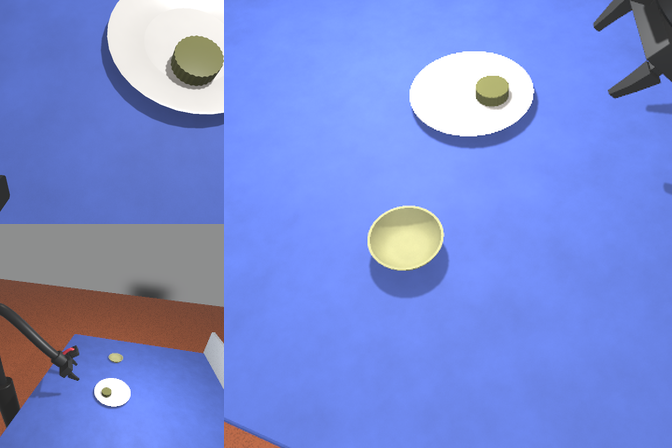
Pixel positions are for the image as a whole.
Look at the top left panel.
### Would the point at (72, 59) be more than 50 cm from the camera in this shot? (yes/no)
No

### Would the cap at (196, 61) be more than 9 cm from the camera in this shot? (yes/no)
Yes

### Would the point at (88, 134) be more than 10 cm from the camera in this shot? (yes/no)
Yes

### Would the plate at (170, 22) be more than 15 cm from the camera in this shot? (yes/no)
Yes

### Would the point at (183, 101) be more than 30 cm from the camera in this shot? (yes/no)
No

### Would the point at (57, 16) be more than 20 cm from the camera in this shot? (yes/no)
Yes

